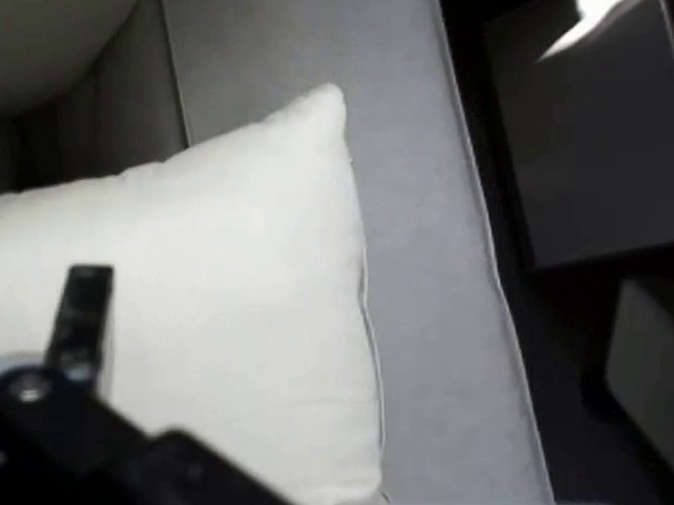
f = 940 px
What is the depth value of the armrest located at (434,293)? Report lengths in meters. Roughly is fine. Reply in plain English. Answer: Seen from the camera, the armrest located at (434,293) lies at a depth of 0.59 meters.
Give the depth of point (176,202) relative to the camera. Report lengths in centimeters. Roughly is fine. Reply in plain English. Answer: The depth of point (176,202) is 38 centimeters.
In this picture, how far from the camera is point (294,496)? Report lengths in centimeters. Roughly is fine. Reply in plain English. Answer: In camera coordinates, point (294,496) has a depth of 35 centimeters.
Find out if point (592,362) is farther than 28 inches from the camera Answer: yes
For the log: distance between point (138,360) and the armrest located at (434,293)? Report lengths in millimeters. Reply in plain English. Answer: The 3D distance between point (138,360) and the armrest located at (434,293) comes to 273 millimeters.
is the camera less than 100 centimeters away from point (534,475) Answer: yes
